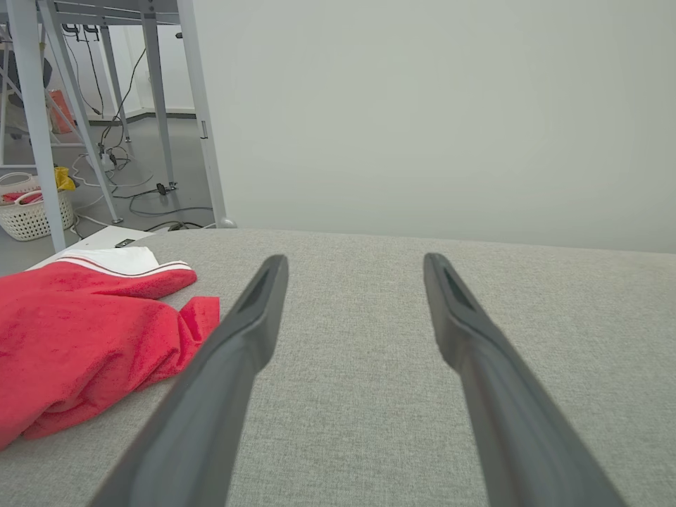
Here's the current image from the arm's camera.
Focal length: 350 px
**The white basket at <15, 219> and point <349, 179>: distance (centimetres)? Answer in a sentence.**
The real-world distance between the white basket at <15, 219> and point <349, 179> is approximately 119.6 cm.

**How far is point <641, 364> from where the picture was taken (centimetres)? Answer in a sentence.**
The distance from the camera to point <641, 364> comes out to 27.4 cm.

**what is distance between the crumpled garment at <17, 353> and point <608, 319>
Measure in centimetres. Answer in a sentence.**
A straight line from the crumpled garment at <17, 353> to point <608, 319> would be 46.5 cm long.

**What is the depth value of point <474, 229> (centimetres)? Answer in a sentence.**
Point <474, 229> sits 68.8 cm from the camera.

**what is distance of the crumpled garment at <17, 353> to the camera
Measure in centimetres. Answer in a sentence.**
From the lens, the crumpled garment at <17, 353> is about 20.3 cm away.

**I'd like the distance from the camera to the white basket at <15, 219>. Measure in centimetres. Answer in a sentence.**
The white basket at <15, 219> lies at roughly 112.3 cm from the camera.

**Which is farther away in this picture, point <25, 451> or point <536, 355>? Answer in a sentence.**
Seen from the camera, of point <25, 451> and point <536, 355> the further one is point <536, 355>.

